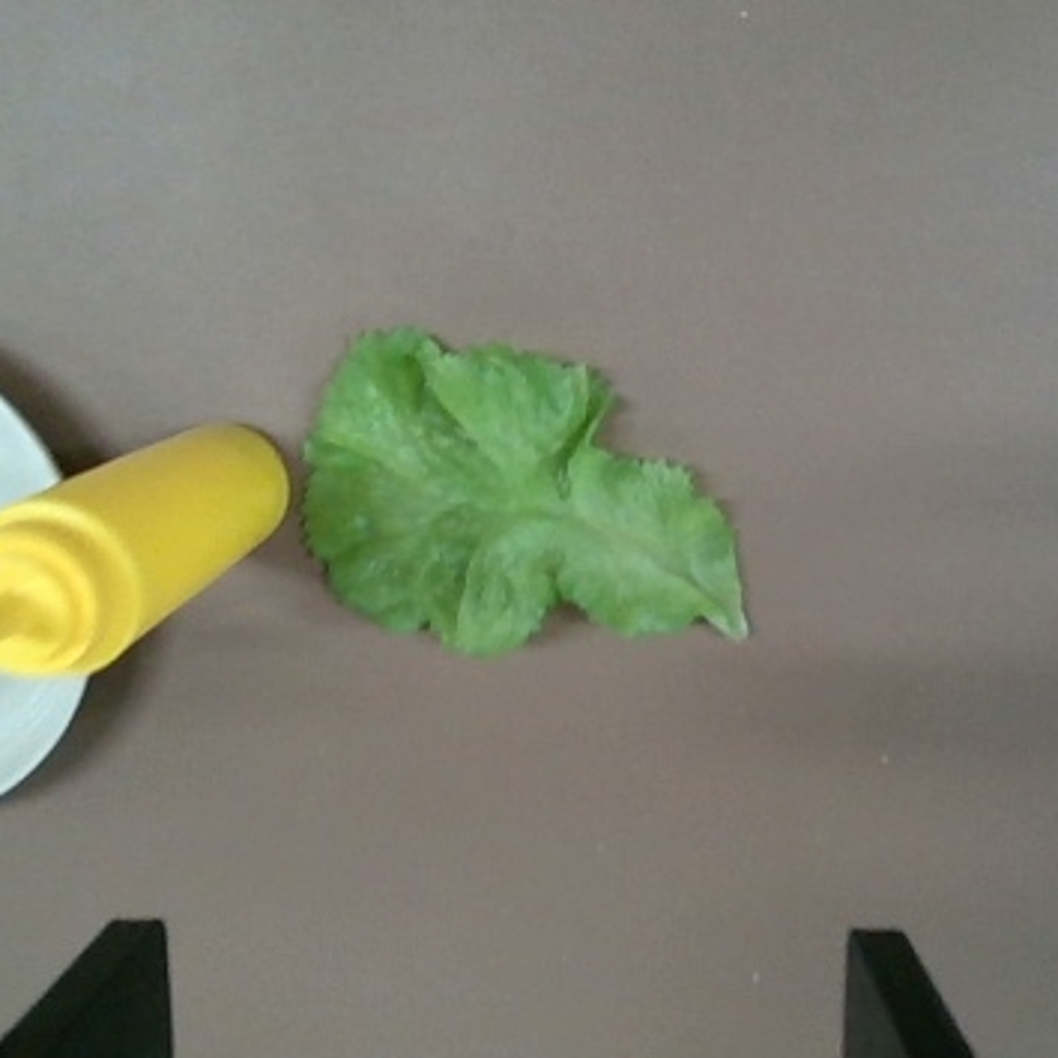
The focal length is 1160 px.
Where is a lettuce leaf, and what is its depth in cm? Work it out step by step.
Location: (512, 500)
Endpoints: (306, 493), (709, 493)
Span in pixels = 709 - 306 = 403 px
Actual span ≈ 14.6 cm
Distance = focal length * actual span / span in pixels = 1160 * 14.6 / 403 = 42.0 cm
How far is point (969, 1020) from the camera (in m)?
0.46
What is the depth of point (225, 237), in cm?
40.5
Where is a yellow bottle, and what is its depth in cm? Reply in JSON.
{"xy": [121, 551], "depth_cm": 29.3}
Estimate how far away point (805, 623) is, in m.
0.43
